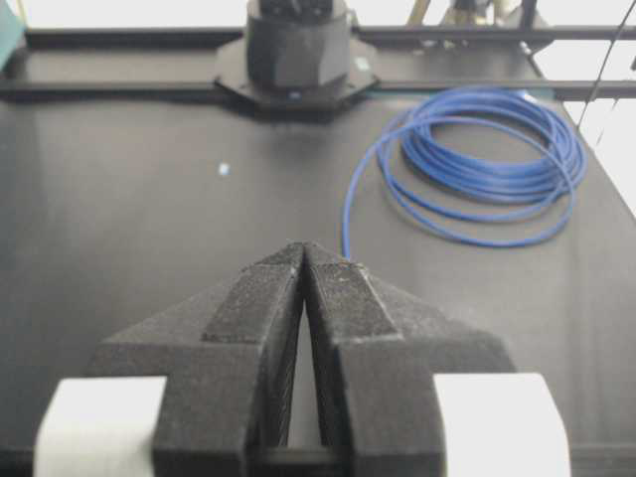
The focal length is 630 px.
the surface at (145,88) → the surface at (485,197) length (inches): 16.9
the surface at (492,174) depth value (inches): 25.0
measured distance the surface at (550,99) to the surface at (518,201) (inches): 9.1
